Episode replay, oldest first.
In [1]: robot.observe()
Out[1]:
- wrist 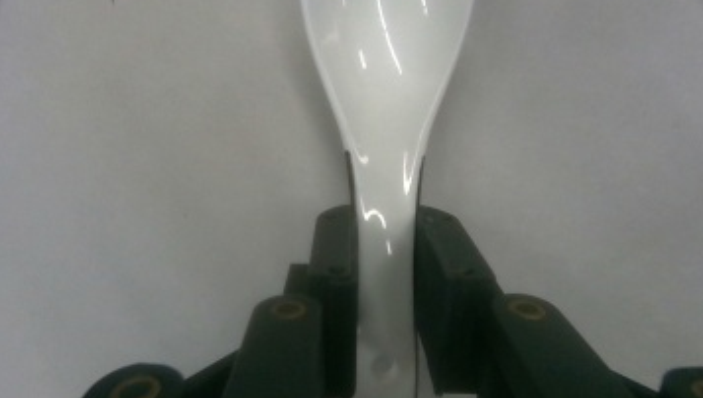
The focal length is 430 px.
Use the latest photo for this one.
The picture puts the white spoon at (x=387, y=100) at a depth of 3.6 inches.
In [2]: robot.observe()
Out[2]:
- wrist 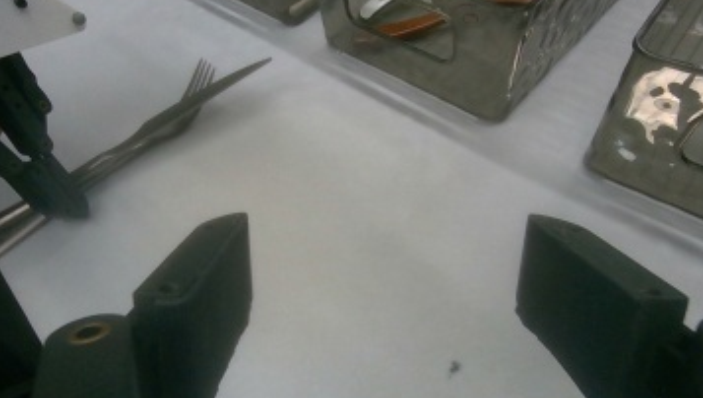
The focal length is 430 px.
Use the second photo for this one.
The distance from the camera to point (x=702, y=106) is 6.8 inches.
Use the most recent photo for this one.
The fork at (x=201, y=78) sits 13.0 inches from the camera.
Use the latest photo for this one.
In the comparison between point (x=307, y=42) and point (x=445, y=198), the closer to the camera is point (x=445, y=198).
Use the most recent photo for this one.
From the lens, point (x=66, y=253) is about 9.9 inches away.
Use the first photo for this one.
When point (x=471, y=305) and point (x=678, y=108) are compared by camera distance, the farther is point (x=678, y=108).
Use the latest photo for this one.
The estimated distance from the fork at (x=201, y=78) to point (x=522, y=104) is 9.1 inches.
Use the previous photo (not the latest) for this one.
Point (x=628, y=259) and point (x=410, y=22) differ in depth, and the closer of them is point (x=410, y=22).
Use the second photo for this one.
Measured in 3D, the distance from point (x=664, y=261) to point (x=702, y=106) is 2.9 inches.
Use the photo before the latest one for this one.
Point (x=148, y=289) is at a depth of 4.9 inches.
